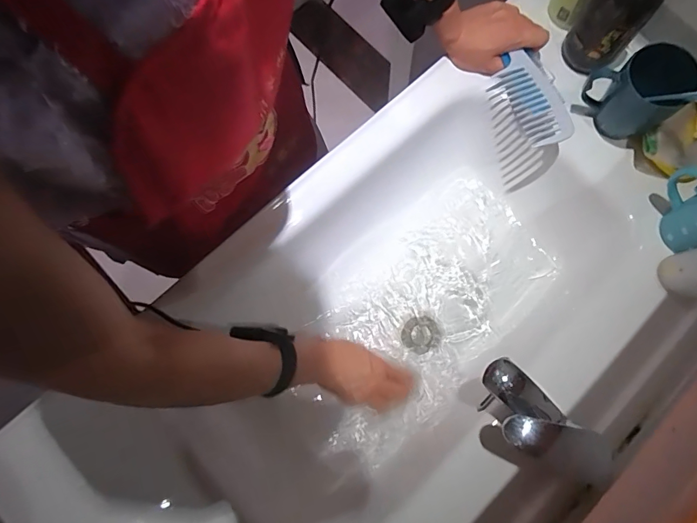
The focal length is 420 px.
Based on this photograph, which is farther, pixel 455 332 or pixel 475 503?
pixel 455 332

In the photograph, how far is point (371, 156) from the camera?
65.3 cm

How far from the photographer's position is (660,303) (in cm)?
51.2

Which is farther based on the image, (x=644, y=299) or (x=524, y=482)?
(x=644, y=299)

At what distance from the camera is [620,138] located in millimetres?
563

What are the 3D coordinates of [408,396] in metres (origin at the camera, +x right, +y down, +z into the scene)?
(0.089, 0.195, 0.601)

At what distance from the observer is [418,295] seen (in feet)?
2.181

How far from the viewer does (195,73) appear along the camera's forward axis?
24.7 centimetres

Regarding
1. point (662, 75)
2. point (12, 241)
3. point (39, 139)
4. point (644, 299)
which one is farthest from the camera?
point (644, 299)

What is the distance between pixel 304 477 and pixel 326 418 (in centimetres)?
9.7

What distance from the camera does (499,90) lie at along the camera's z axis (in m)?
0.582

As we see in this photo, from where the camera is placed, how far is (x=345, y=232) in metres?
0.664

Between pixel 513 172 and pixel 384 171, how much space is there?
200 mm

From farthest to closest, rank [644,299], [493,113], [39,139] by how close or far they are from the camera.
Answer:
[493,113] → [644,299] → [39,139]

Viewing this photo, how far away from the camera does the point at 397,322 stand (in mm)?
658

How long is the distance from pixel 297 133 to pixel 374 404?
41.0 cm

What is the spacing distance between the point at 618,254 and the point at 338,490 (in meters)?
0.524

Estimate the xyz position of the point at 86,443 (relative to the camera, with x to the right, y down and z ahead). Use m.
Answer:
(-0.303, 0.213, 0.520)

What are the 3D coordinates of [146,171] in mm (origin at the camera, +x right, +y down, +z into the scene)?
(-124, -56, 272)

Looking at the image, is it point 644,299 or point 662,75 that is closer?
point 662,75

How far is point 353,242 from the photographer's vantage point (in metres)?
0.666

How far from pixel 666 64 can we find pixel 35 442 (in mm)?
840

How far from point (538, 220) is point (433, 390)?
0.307 metres
